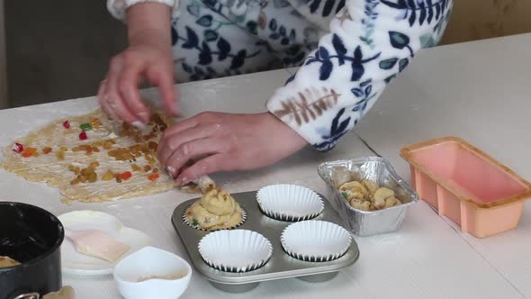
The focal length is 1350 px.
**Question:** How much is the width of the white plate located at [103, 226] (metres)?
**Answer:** approximately 0.092 metres

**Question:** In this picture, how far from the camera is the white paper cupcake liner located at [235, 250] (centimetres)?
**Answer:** approximately 142.0 centimetres

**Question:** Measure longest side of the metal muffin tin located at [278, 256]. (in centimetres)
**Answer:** approximately 18.4 centimetres

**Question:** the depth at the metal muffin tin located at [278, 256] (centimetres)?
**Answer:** approximately 141.1 centimetres

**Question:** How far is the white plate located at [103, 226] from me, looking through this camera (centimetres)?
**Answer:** approximately 148.6 centimetres

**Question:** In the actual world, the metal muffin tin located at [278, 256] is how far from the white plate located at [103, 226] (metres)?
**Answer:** approximately 0.208 metres

